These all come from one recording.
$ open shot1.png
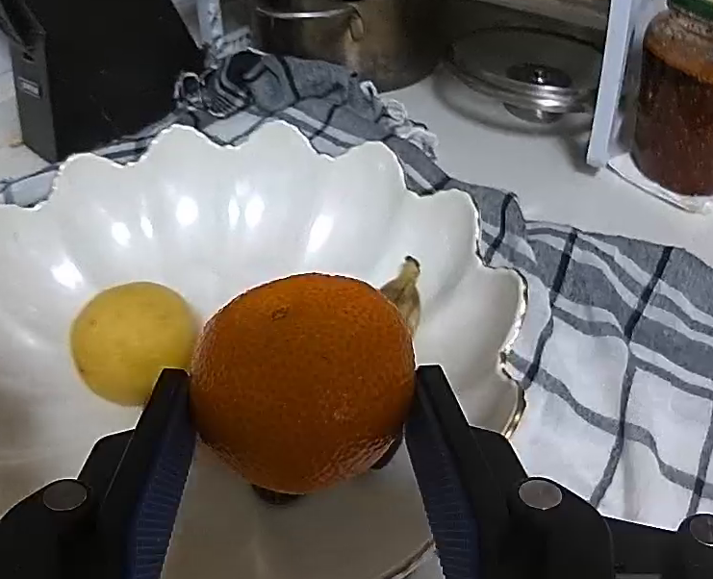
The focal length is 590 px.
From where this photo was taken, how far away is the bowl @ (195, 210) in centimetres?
~33.8 cm.
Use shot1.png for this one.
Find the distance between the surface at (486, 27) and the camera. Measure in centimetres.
~52.2 cm.
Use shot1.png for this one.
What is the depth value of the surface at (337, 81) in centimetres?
~47.4 cm.
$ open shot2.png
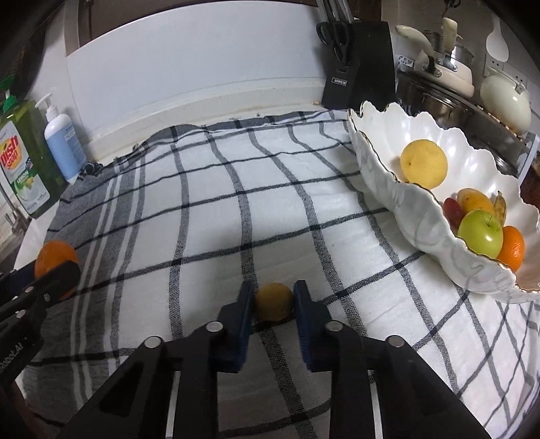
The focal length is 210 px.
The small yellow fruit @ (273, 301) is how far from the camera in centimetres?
~11.0 cm.
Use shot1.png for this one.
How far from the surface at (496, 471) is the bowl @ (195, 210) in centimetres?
~28.8 cm.
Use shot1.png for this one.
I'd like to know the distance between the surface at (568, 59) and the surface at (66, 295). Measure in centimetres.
~44.9 cm.
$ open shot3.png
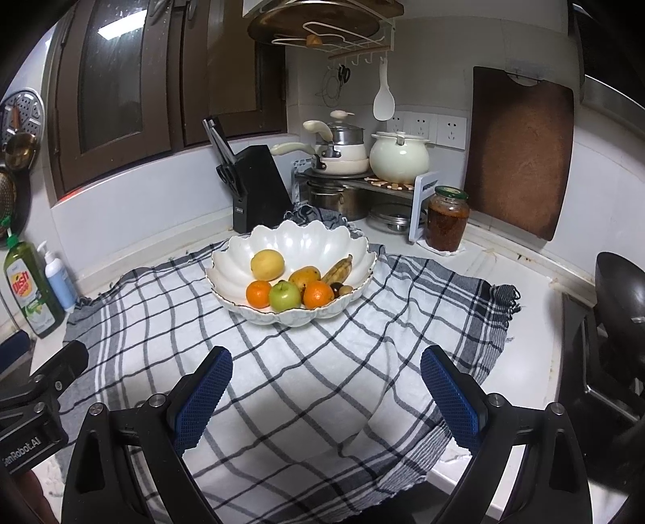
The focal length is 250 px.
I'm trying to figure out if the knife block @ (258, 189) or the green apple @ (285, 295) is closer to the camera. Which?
The green apple.
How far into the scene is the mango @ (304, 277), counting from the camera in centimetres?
~39.6 cm.
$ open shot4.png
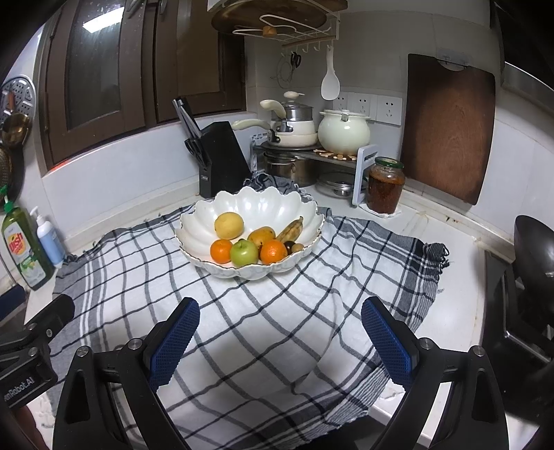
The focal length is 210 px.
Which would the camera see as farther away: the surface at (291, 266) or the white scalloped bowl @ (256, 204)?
The white scalloped bowl @ (256, 204).
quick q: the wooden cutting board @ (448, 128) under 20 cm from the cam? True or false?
False.
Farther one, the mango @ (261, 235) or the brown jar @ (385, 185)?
The brown jar.
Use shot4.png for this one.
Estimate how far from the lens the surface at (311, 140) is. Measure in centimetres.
~63.3 cm.
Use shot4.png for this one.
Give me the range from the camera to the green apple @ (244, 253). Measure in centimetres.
~34.5 cm.
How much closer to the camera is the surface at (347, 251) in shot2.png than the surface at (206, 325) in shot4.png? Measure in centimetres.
13.0 cm.
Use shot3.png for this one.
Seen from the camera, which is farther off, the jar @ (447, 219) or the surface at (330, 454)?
The jar @ (447, 219).
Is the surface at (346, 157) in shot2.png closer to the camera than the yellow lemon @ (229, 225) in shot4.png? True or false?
True.
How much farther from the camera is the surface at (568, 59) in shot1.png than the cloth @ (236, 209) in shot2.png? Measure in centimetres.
30.3 cm.
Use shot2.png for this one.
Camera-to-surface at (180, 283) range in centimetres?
~13.4 cm.
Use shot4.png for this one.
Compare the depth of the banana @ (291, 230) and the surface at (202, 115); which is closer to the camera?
The banana @ (291, 230).
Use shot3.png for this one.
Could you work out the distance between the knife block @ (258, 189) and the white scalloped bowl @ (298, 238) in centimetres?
~19.6 cm.
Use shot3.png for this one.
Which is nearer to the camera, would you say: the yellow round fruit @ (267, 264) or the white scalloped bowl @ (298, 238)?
The yellow round fruit.
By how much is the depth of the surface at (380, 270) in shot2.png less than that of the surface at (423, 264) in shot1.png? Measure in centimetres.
16.1 cm.
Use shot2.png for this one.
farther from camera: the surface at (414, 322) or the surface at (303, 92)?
The surface at (303, 92).
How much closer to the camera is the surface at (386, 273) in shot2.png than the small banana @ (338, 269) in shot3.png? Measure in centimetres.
28.4 cm.
